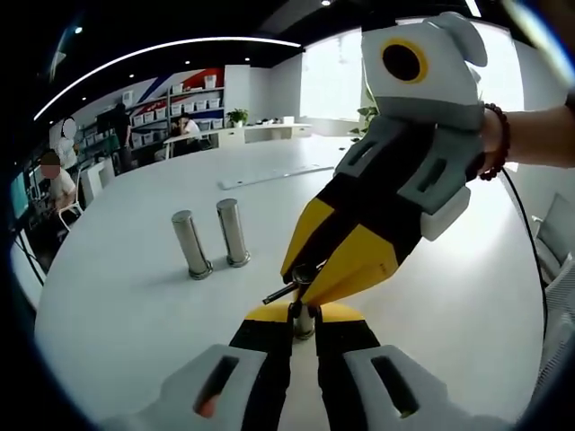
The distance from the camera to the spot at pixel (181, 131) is 293 cm.
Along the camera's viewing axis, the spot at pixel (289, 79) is 399 cm out.
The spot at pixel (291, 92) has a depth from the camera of 410 cm.
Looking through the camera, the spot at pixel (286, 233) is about 23 cm away.
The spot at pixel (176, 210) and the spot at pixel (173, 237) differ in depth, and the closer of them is the spot at pixel (173, 237).
